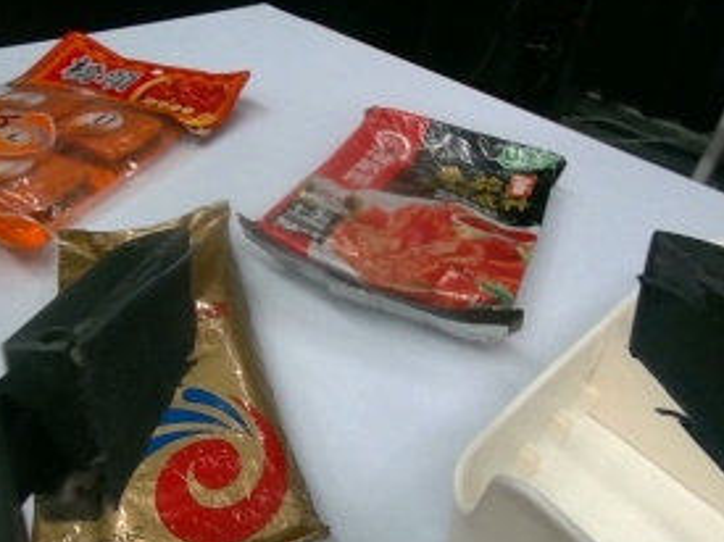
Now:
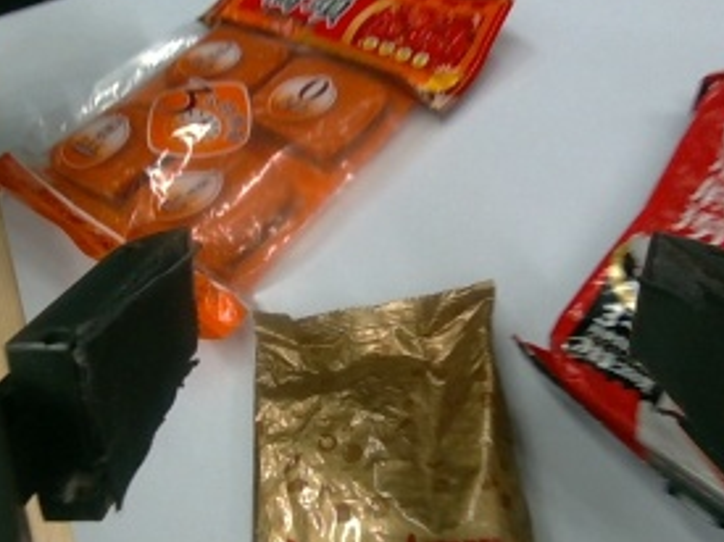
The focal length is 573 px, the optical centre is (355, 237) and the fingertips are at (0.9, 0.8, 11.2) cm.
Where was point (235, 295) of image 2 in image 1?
[43, 225]
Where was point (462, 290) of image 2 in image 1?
[207, 208]
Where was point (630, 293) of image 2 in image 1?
[310, 199]
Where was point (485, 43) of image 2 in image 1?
[232, 98]
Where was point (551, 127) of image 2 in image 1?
[278, 148]
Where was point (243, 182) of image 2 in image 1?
[49, 166]
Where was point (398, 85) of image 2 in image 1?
[171, 120]
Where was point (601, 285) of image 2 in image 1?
[294, 196]
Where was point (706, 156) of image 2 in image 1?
[364, 148]
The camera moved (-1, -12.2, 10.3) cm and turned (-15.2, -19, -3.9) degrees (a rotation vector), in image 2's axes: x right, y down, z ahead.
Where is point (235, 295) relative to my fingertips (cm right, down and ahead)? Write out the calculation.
Same point in image 1: (43, 225)
Lens distortion: small
Corrected for the turn = (43, 225) rotated by (15.2, 19, 3.9) degrees = (258, 63)
Parallax in y = 63 - 295 = -232 px
Pixels from centre = 63 - 237 = -174 px
Depth = (focal length × move down - pixels from centre × move ahead) / parallax = (573 × (-12.2) - (-174) × 10.3) / (-232) = (-6990.6 - (-1792.2)) / (-232) = -5198.4 / (-232) = 22.4 cm
Right of the camera = (x - centre x) × depth / focal length = (235 - 355) × 22.4 / 573 = -4.7 cm
Down from the camera = (y - centre y) × depth / focal length = (295 - 237) × 22.4 / 573 = 2.3 cm
Offset = (right, down, depth) - fingertips = (-4.7, 2.3, 22.4) - (0.9, 0.8, 11.2) = (-5.6, 1.5, 11.2) cm
If I closed now, would that point be between the fingertips? no
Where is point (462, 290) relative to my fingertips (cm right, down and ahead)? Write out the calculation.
Same point in image 1: (207, 208)
Lens distortion: small
Corrected for the turn = (207, 208) rotated by (15.2, 19, 3.9) degrees = (406, 48)
Parallax in y = 48 - 290 = -242 px
Pixels from centre = 48 - 237 = -189 px
Depth = (focal length × move down - pixels from centre × move ahead) / parallax = (573 × (-12.2) - (-189) × 10.3) / (-242) = (-6990.6 - (-1946.7)) / (-242) = -5043.9 / (-242) = 20.8 cm
Right of the camera = (x - centre x) × depth / focal length = (462 - 355) × 20.8 / 573 = 3.9 cm
Down from the camera = (y - centre y) × depth / focal length = (290 - 237) × 20.8 / 573 = 1.9 cm
Offset = (right, down, depth) - fingertips = (3.9, 1.9, 20.8) - (0.9, 0.8, 11.2) = (3.0, 1.1, 9.6) cm
If I closed now, would that point be between the fingertips? no
